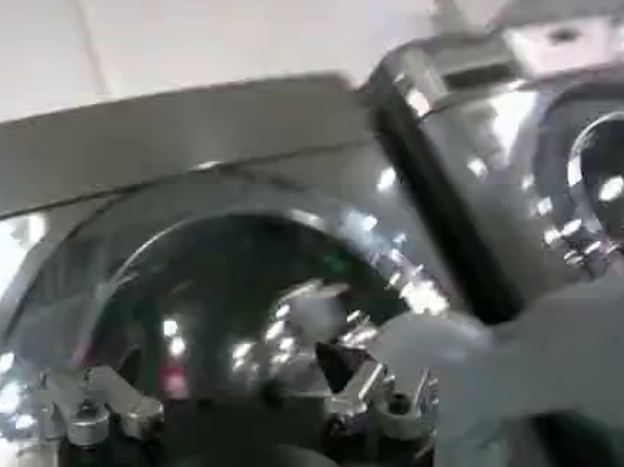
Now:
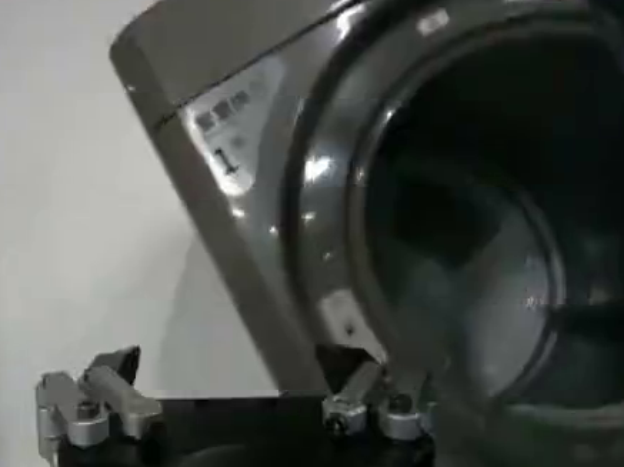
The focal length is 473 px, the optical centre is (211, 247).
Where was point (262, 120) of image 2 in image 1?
[16, 266]
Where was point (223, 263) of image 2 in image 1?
out of view
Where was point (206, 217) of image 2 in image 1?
out of view
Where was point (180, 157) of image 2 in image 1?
out of view
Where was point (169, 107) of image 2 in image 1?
out of view
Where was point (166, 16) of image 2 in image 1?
out of view
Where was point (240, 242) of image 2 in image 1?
out of view
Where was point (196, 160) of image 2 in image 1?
out of view
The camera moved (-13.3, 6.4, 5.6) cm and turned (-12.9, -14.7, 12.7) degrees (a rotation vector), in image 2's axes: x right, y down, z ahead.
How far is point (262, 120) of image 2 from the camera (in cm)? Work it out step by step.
Same point in image 1: (16, 266)
Lens distortion: small
With the camera's turn undone = (16, 266) rotated by (12.9, 14.7, -12.7) degrees = (142, 188)
Shift in x = 142 − 262 = -120 px
Pixels from centre = 142 − 211 = -69 px
Depth = (focal length × move right − pixels from centre × move ahead) / shift = (473 × (-13.3) − (-69) × 5.6) / (-120) = (-6290.9 − (-386.4)) / (-120) = -5904.5 / (-120) = 49.2 cm
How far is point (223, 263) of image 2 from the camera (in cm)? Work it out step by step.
Same point in image 1: out of view, so can't triangulate
Estimated depth ≈ 48.1 cm
